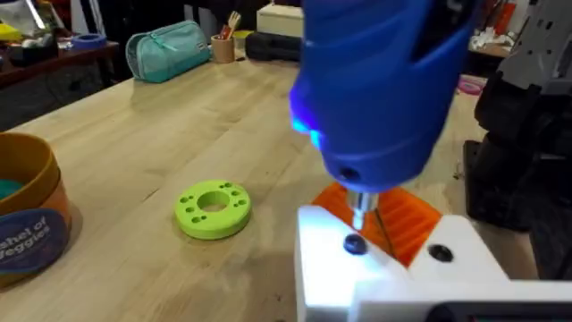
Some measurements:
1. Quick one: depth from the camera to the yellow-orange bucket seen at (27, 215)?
About 28.7 centimetres
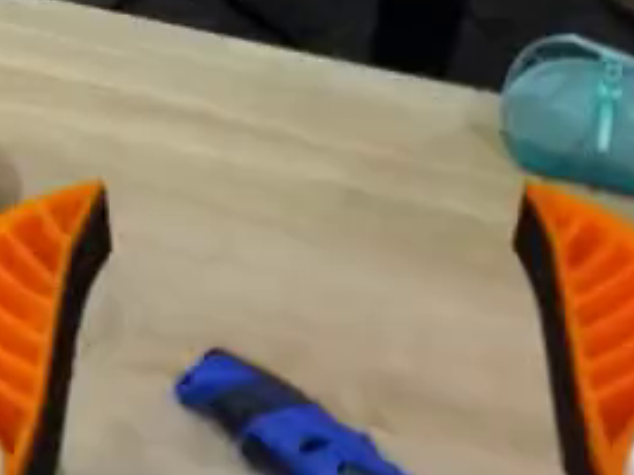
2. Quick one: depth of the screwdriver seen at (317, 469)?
About 50.9 centimetres
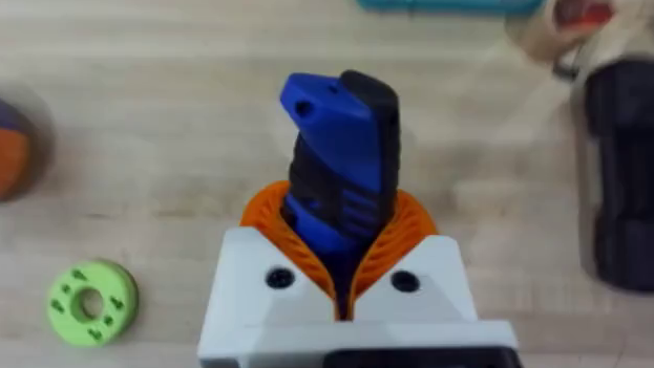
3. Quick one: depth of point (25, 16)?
About 49.2 centimetres
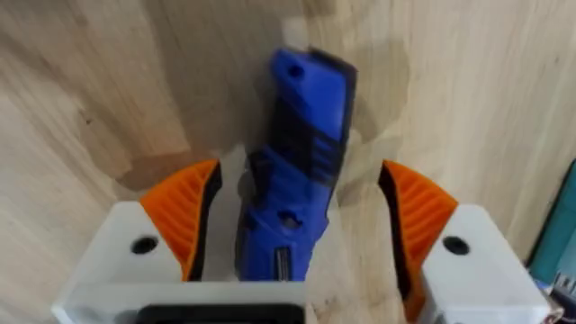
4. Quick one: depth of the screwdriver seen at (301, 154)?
About 16.1 centimetres
